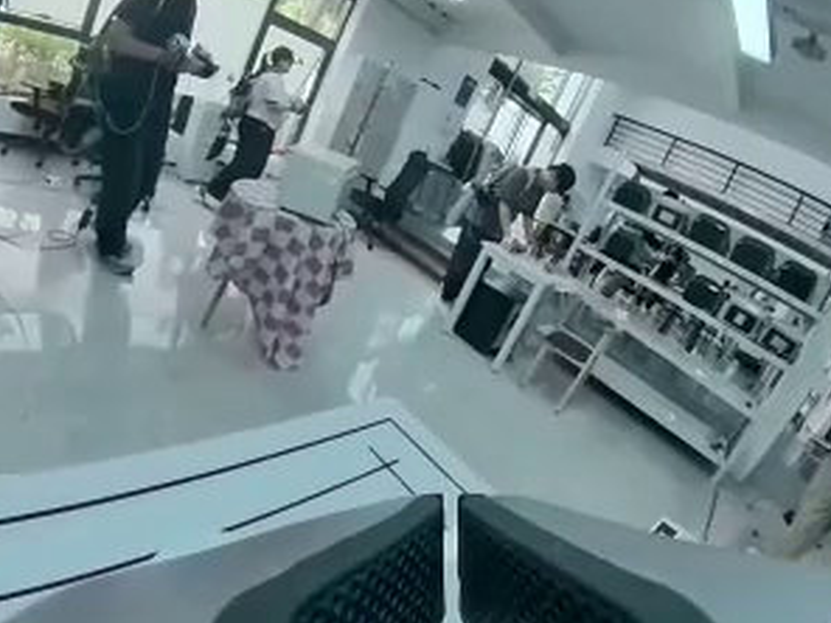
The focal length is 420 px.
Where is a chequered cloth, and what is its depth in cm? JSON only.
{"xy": [287, 259], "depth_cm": 178.6}
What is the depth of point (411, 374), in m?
2.636
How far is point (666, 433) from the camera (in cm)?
347.5
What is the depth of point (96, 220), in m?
2.073
